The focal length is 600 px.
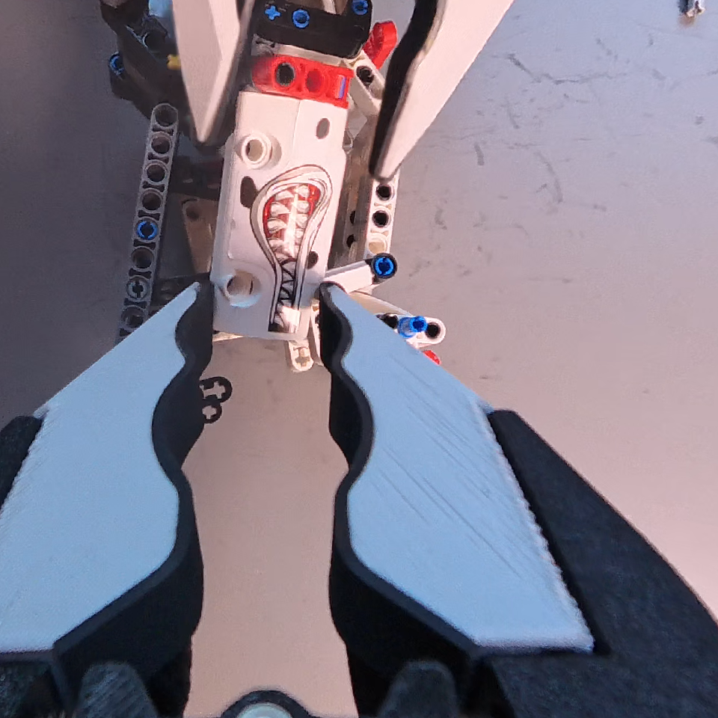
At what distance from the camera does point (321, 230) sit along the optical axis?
0.145 meters

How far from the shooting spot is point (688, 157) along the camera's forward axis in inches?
9.11

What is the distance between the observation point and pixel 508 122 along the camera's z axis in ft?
0.754

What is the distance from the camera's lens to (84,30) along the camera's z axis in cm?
22.5

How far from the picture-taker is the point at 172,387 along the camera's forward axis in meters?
0.096

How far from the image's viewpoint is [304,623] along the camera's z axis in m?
0.209

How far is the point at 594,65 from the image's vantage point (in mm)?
233

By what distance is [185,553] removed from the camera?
71mm

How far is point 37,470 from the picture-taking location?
78 mm
